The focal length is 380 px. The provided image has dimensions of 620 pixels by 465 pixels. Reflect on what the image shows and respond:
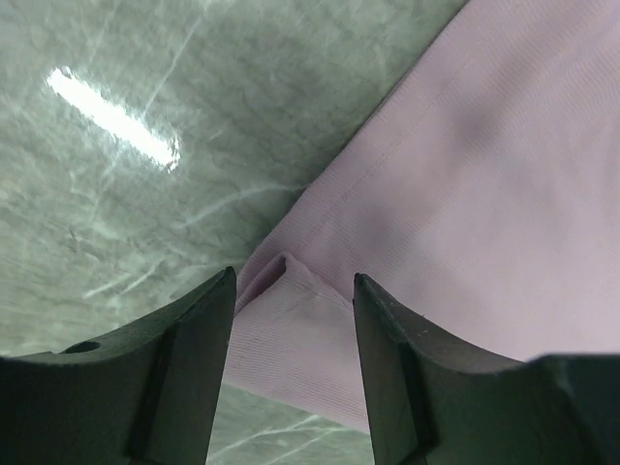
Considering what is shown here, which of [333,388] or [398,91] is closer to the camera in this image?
[398,91]

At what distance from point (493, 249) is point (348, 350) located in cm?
9.3

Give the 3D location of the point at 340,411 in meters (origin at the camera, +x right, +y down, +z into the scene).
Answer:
(0.019, 0.108, 0.231)

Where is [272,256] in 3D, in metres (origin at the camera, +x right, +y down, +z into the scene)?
(-0.016, 0.010, 0.174)

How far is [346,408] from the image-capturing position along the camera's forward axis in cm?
23.0

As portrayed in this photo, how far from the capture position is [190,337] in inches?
3.74

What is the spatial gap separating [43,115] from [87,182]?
0.03 m

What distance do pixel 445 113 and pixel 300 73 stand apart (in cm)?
6.2

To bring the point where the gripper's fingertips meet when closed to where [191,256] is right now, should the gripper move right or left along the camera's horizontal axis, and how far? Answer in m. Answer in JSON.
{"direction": "left", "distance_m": 0.046}

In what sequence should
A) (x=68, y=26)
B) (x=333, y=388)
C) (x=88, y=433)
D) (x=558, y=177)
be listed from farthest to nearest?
(x=333, y=388) > (x=558, y=177) > (x=68, y=26) > (x=88, y=433)

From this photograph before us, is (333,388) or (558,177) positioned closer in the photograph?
(558,177)

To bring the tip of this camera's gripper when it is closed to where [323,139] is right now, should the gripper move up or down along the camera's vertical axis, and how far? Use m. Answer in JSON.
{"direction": "up", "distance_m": 0.056}

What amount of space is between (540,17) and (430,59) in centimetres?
4.4

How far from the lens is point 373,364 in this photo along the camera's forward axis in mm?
108

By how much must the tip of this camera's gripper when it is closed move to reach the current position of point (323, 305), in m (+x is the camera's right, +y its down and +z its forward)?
(0.013, 0.018, 0.042)

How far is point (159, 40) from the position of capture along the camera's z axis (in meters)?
0.13

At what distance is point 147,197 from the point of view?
153 mm

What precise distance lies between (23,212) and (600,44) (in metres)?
0.24

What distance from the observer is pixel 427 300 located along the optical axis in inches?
7.87

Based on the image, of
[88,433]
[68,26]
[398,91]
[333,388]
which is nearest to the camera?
[88,433]

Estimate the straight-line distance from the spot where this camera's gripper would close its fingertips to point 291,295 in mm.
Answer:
37

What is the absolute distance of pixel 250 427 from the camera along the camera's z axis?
8.90 inches

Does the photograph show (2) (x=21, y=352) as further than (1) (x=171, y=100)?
Yes

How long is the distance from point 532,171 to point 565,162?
1.6cm

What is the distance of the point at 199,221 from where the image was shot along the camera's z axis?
6.34 inches

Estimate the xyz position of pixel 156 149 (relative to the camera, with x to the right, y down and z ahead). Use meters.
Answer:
(-0.058, -0.033, 0.145)

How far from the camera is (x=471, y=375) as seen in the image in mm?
43
